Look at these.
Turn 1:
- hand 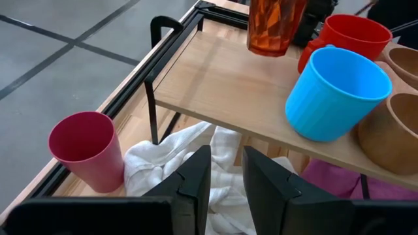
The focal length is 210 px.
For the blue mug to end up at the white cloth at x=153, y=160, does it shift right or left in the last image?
Left.
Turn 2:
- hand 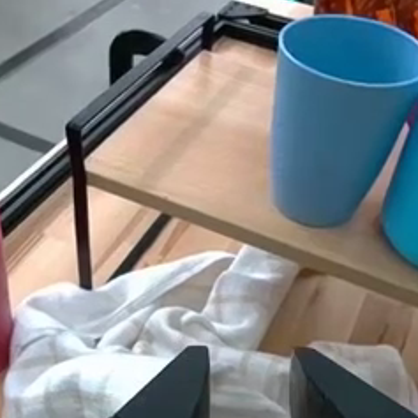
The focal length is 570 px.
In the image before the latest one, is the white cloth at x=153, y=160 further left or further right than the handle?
Left.
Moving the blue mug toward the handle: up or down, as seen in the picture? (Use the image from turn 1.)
Up.
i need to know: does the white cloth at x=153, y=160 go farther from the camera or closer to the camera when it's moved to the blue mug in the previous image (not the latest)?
Closer.
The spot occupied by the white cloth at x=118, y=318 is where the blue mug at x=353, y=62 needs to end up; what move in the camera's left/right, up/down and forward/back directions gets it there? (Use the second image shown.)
Left: 153 millimeters, down: 156 millimeters, forward: 118 millimeters.
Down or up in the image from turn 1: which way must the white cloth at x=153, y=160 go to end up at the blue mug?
Up.
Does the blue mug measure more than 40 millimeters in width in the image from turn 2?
Yes.
